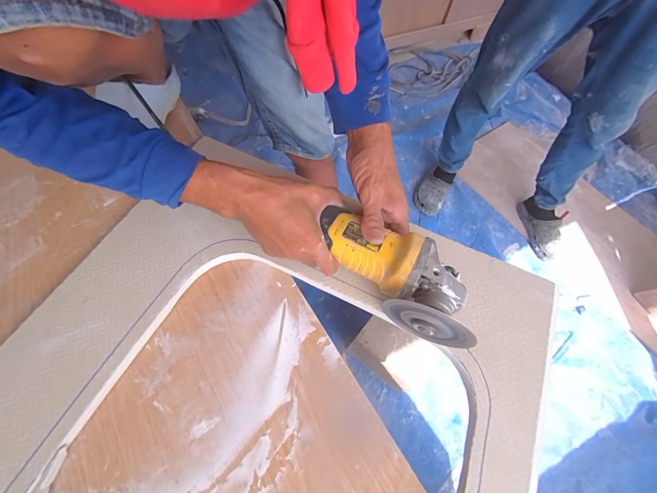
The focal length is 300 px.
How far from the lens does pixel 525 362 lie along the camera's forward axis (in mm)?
372

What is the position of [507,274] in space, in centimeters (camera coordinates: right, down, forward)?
(25.2, 4.0, 43.0)

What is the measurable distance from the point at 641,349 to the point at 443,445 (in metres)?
0.819

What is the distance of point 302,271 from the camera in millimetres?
405

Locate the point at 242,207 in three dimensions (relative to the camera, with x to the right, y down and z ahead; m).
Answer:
(-0.093, -0.042, 0.324)

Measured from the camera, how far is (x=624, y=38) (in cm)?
67.9

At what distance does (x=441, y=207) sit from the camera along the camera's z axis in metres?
1.264

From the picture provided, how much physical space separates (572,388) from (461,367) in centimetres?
92.6

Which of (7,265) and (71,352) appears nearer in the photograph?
(71,352)

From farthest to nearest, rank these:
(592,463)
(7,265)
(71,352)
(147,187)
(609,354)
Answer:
(609,354)
(592,463)
(7,265)
(71,352)
(147,187)

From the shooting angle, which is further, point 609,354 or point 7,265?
point 609,354

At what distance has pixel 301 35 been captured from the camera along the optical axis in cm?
16.5

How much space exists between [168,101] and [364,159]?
405 mm

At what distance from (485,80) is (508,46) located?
106 mm

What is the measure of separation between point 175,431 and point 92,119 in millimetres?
331

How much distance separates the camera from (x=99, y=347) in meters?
0.343

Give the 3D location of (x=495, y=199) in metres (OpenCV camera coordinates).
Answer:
(0.742, -0.207, 1.361)

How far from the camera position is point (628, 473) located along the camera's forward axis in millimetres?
912

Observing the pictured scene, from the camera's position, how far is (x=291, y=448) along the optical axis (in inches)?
12.91

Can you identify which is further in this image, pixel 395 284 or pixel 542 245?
pixel 542 245

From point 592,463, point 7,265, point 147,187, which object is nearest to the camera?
point 147,187

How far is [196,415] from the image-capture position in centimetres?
33.4

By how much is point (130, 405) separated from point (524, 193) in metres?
1.533
